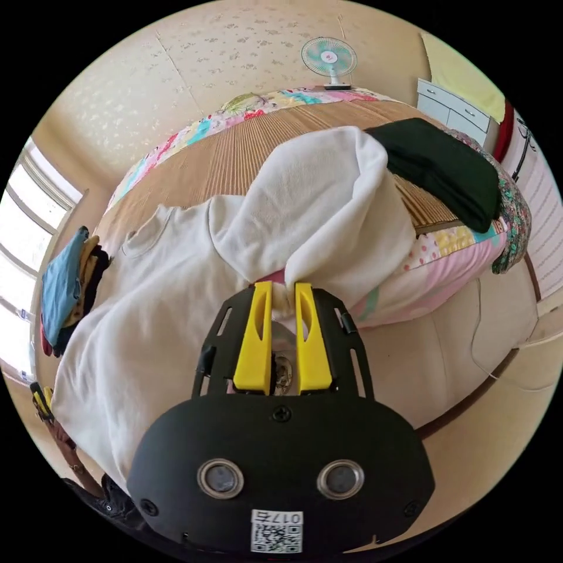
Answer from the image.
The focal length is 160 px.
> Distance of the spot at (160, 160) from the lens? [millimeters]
I'd estimate 614 mm.
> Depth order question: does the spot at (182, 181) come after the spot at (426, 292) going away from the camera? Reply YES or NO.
YES
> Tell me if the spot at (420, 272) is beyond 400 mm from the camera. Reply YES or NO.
NO
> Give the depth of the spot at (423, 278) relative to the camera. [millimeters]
Looks like 178 mm.
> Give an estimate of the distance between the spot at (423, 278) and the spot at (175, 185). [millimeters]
Close to 676 mm.
